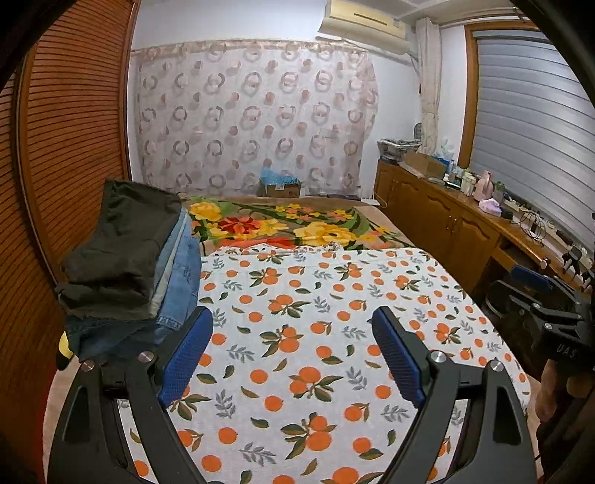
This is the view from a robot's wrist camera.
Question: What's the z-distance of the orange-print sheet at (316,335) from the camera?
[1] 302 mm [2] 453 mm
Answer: 1

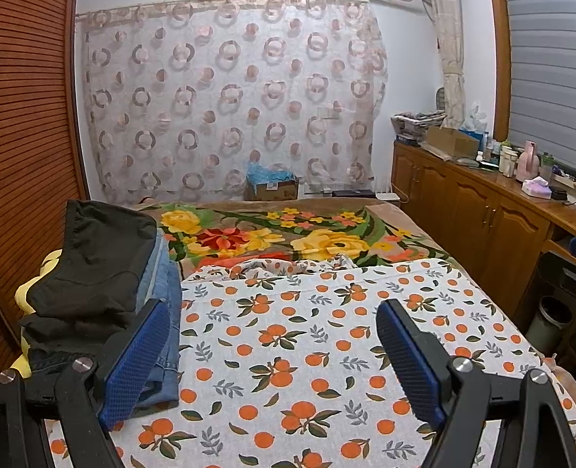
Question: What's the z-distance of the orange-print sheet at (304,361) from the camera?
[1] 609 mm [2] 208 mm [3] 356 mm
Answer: 3

